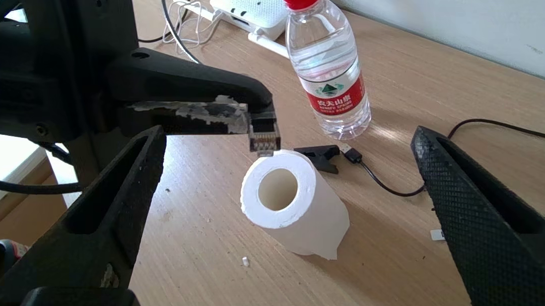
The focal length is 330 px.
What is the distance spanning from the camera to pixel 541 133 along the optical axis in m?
0.330

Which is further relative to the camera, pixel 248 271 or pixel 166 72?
pixel 248 271

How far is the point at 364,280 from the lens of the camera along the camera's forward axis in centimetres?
32.7

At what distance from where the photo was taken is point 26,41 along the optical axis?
13.9cm

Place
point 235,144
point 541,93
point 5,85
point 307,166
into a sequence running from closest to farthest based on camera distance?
point 5,85, point 307,166, point 541,93, point 235,144

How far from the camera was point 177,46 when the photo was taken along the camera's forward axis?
0.656 metres

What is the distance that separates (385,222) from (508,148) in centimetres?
15.0

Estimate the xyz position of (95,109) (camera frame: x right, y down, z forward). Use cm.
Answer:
(-8.5, -2.1, 15.1)

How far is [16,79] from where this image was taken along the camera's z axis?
137mm

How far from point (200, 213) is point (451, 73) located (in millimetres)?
372

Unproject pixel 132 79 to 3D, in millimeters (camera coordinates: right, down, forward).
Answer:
(-65, -34, 147)

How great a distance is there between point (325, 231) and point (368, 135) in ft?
0.479

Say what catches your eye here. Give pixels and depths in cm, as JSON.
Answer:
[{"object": "white paper roll", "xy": [288, 201], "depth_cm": 30.1}]

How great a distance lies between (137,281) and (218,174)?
175 mm

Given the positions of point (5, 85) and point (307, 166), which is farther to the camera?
point (307, 166)

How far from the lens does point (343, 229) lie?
0.346 m

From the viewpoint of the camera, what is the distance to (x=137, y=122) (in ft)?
0.509

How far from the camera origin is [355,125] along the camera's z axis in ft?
1.305
